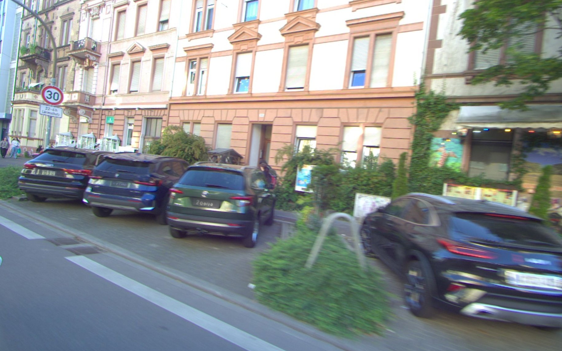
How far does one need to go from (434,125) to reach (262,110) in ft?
25.1

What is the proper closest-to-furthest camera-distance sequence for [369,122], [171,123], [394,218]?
[394,218], [369,122], [171,123]

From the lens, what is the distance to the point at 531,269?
306cm

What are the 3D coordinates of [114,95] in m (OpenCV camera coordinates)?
(-11.81, -5.46, 21.88)

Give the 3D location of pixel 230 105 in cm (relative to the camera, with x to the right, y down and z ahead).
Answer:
(-262, -351, 1599)

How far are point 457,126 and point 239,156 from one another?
9558mm

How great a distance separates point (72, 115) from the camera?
23.8 meters

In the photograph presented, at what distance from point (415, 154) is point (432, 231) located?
25.8 feet

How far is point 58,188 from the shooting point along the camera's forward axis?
7.74 meters

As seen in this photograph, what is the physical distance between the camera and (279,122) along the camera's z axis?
14208 millimetres

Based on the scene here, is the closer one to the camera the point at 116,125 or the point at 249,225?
the point at 249,225

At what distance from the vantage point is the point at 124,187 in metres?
6.70

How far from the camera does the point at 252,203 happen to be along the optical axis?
5906 mm

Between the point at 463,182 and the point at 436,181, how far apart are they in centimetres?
81

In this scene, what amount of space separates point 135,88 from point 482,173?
2054 centimetres

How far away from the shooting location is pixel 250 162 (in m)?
15.7

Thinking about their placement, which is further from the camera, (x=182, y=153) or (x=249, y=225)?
(x=182, y=153)

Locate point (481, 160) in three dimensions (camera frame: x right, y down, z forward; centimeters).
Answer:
(680, -49, 1016)

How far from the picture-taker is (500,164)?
9868 millimetres

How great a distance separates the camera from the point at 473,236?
3333 millimetres

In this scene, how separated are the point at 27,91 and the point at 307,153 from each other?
91.6 ft

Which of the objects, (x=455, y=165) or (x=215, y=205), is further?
(x=455, y=165)

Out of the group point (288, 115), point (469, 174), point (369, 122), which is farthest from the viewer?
point (288, 115)
